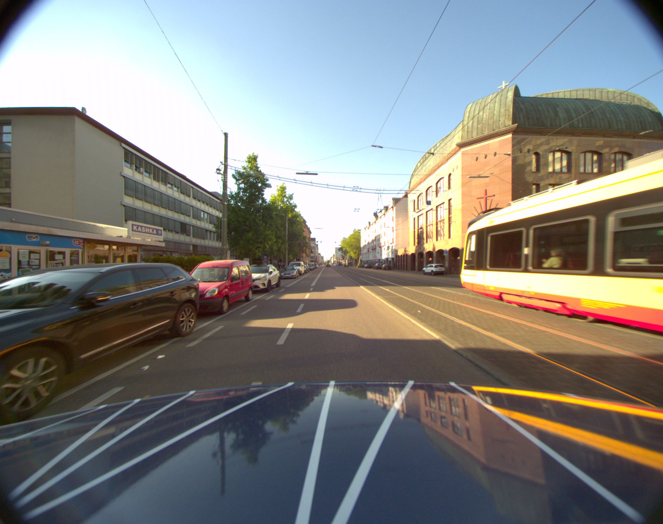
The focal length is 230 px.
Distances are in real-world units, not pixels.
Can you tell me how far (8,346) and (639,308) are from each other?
9087 mm

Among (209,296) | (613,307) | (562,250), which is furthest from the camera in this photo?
(209,296)

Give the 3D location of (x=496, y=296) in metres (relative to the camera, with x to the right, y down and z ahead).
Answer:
(5.59, 1.07, 7.93)

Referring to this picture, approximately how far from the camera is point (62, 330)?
2.82 metres

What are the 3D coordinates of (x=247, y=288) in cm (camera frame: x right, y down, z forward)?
(-357, 100, 980)

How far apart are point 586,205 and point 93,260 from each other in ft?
71.5

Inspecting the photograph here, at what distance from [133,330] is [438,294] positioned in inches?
431

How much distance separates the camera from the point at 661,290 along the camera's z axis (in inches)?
155

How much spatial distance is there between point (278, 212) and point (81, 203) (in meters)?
25.1

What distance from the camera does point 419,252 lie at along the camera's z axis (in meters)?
43.2

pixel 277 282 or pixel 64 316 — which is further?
pixel 277 282

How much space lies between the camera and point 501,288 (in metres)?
7.59

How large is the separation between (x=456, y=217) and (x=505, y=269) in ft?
85.3

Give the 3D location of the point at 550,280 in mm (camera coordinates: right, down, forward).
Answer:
(5512, 391, 5884)

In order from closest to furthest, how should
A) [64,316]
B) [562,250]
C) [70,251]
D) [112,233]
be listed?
[64,316] → [562,250] → [70,251] → [112,233]

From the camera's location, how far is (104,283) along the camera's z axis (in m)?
3.64

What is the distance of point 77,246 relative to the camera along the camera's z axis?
38.4ft

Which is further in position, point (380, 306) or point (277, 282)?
point (277, 282)

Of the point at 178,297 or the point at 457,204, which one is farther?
the point at 457,204

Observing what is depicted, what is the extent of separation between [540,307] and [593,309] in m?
1.17

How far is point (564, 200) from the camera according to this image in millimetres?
5613

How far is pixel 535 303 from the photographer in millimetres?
6453

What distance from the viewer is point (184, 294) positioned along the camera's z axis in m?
5.33
